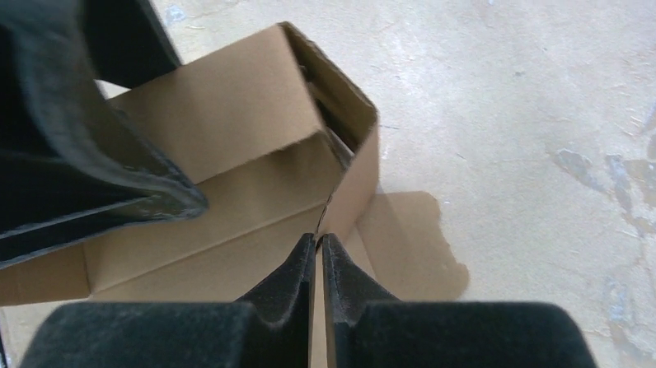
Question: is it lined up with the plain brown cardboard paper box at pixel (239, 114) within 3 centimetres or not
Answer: no

